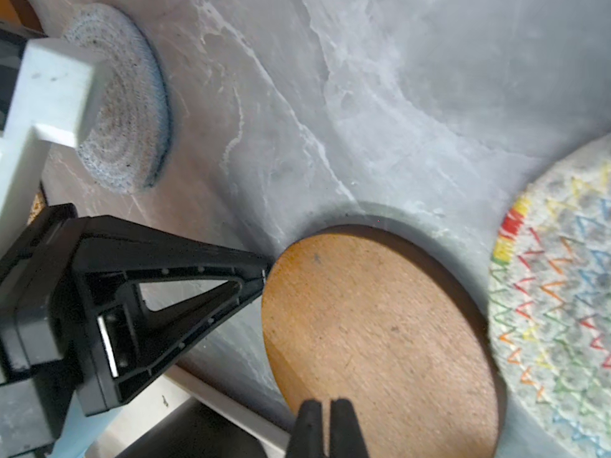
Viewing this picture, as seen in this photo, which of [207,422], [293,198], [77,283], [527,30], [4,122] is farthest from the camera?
[207,422]

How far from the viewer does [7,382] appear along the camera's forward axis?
5.88 inches

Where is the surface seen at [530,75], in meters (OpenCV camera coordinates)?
(0.069, -0.044, 0.119)

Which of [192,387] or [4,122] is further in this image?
[192,387]

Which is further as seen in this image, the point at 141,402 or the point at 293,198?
the point at 141,402

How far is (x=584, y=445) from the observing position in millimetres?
138

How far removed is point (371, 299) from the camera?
0.549 ft

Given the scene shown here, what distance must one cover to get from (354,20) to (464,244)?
0.09 meters

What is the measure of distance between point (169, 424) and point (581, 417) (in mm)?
204

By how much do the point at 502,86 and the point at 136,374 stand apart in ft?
0.60

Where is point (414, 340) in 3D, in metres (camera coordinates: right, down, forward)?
(0.042, 0.039, 0.162)

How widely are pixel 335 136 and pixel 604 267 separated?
0.10m

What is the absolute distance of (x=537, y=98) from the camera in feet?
0.39

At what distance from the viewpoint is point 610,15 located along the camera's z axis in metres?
0.10

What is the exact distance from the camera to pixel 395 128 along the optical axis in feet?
0.49

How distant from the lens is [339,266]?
0.17 meters

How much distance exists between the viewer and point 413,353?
0.537 feet
